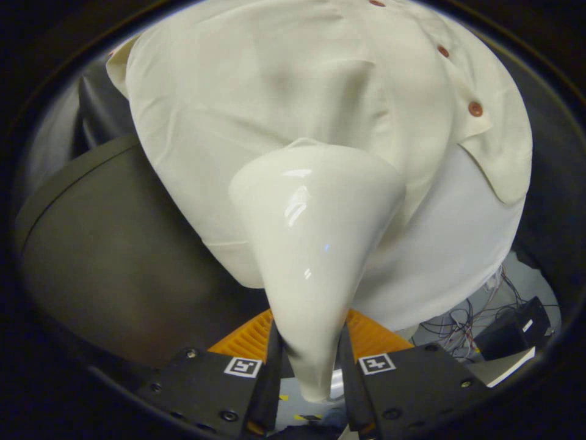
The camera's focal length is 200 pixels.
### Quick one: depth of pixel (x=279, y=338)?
~99 millimetres

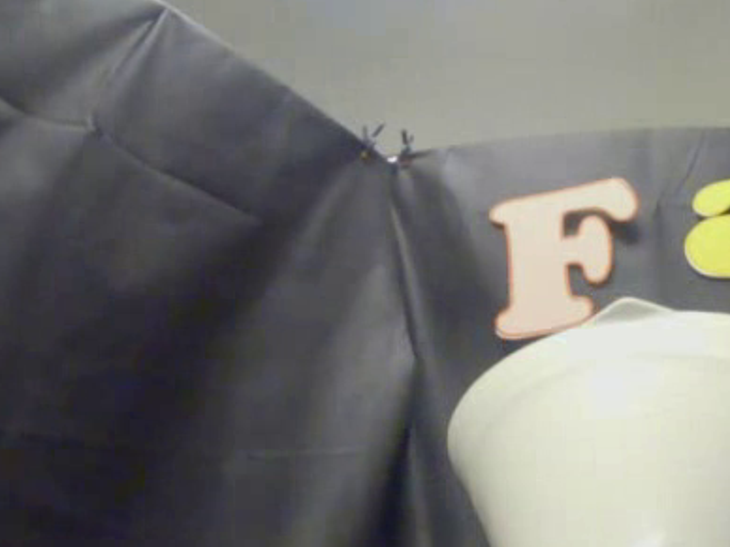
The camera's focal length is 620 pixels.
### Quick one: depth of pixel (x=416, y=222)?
~1185 millimetres

